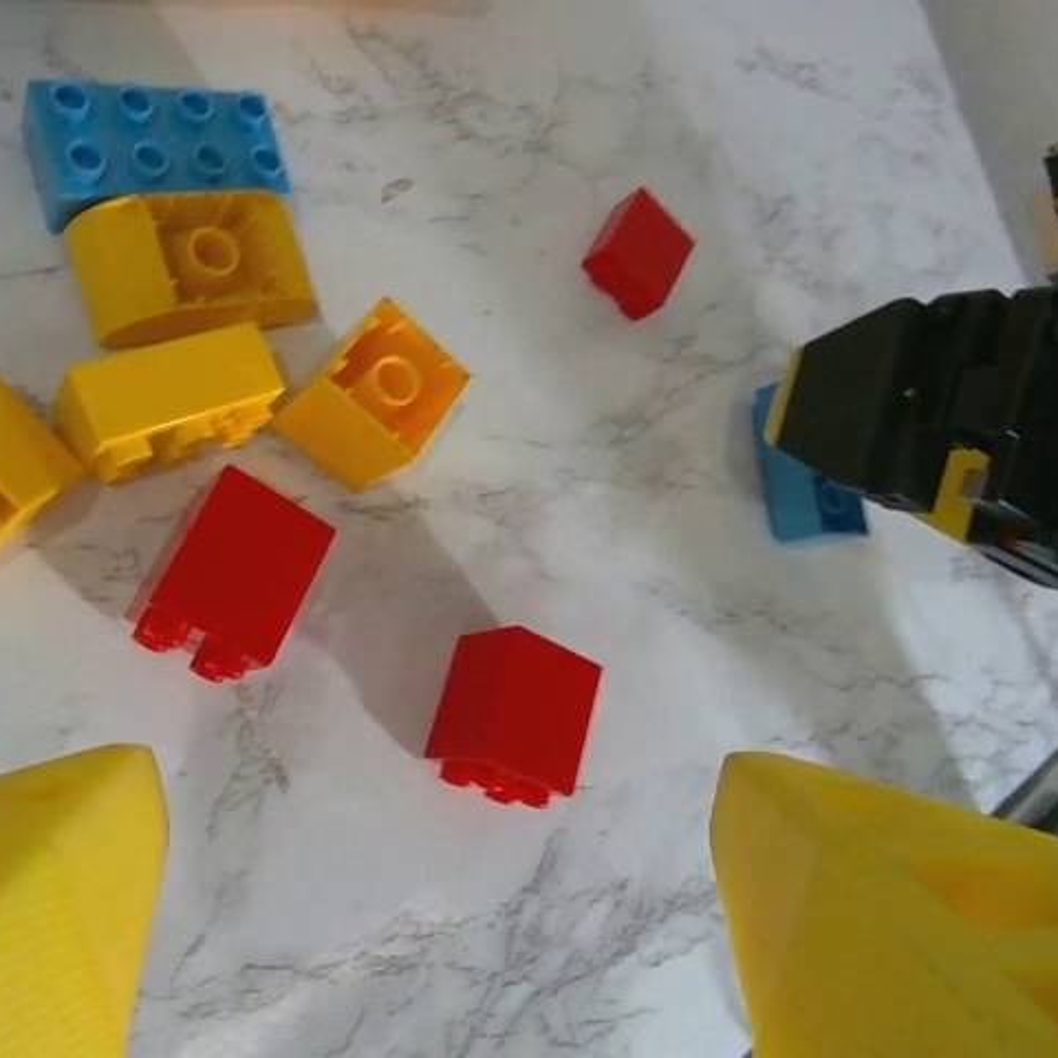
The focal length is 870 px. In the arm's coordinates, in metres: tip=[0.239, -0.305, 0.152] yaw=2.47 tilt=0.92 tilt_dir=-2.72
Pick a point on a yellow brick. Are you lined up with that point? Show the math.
Yellow brick: at (137, 406)
Spot straight below the gripper: (145, 771)
Error right in the image ≈ -0.018 m
Error up in the image ≈ 0.080 m
Image right, in the arm's axes = (cos(yaw), sin(yaw)) = (cos(2.47), sin(2.47)) = (-0.783, 0.622)
Image up, in the arm's axes = (-sin(yaw), cos(yaw)) = (-0.622, -0.783)
Move = error right · image right + error up · image up = -0.018 · (-0.783, 0.622) + 0.080 · (-0.622, -0.783) = (-0.036, -0.074) m
Goal = tip + move = (0.239, -0.305) + (-0.036, -0.074) = (0.203, -0.379) m
Distance to move = √((-0.036)² + (-0.074)²) = 0.082 m
Lined up (within 0.02 m)? 0.082 ≥ 0.02, so no
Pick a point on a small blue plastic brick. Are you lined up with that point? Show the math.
Small blue plastic brick: at (104, 142)
Spot straight below the gripper: (145, 771)
Error right in the image ≈ -0.031 m
Error up in the image ≈ 0.153 m
Image right, in the arm's axes = (cos(yaw), sin(yaw)) = (cos(2.47), sin(2.47)) = (-0.783, 0.622)
Image up, in the arm's axes = (-sin(yaw), cos(yaw)) = (-0.622, -0.783)
Move = error right · image right + error up · image up = -0.031 · (-0.783, 0.622) + 0.153 · (-0.622, -0.783) = (-0.071, -0.139) m
Goal = tip + move = (0.239, -0.305) + (-0.071, -0.139) = (0.168, -0.444) m
Distance to move = √((-0.071)² + (-0.139)²) = 0.156 m
Lined up (within 0.02 m)? 0.156 ≥ 0.02, so no
